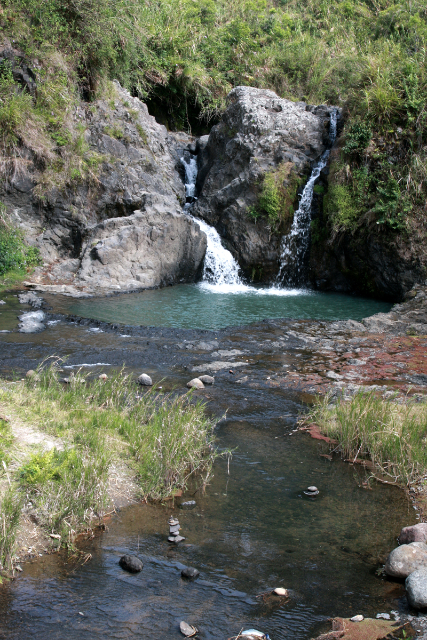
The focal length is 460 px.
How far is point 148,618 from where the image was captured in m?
2.56

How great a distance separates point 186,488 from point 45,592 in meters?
1.52

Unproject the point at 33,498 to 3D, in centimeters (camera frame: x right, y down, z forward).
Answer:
(-129, 129, 332)

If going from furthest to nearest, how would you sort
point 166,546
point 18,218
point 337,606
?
1. point 18,218
2. point 166,546
3. point 337,606

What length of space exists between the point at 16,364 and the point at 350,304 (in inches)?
366

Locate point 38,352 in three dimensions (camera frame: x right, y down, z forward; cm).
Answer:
(-287, 54, 759)

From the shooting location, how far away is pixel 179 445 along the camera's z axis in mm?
4125

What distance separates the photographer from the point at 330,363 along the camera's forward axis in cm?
764

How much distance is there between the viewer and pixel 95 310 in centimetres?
1088

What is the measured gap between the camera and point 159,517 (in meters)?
3.61

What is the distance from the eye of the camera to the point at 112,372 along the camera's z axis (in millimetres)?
6738

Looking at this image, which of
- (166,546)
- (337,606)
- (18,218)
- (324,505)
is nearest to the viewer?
(337,606)

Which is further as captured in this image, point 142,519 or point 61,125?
point 61,125

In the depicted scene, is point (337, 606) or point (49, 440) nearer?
point (337, 606)

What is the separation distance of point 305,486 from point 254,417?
152 centimetres

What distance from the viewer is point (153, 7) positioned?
1967 cm

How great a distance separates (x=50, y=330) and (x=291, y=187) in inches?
390

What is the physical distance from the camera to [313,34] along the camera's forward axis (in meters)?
24.3

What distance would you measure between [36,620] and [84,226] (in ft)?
42.8

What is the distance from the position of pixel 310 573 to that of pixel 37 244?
1304 centimetres

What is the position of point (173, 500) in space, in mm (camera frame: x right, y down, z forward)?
(-337, 1512, 3865)

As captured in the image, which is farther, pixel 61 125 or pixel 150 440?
pixel 61 125

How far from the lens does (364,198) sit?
13555mm
